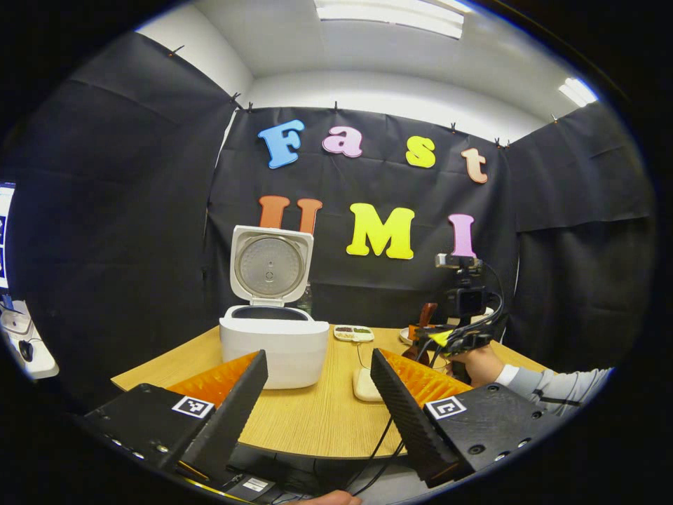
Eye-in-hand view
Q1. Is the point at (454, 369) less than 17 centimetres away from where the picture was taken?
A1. no

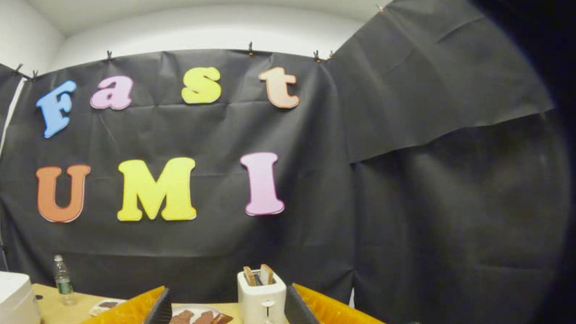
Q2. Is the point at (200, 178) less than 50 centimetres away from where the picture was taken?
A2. no

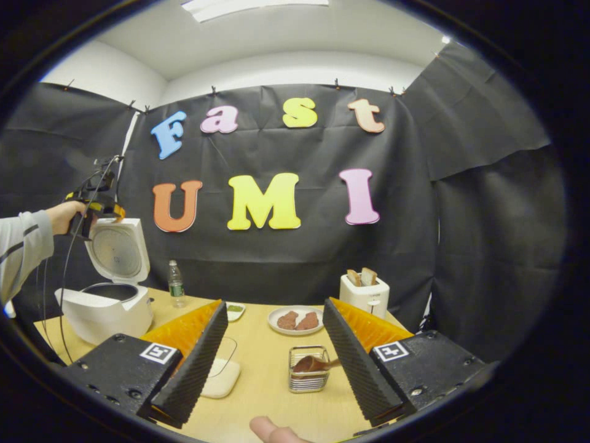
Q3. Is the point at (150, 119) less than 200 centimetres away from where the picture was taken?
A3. yes

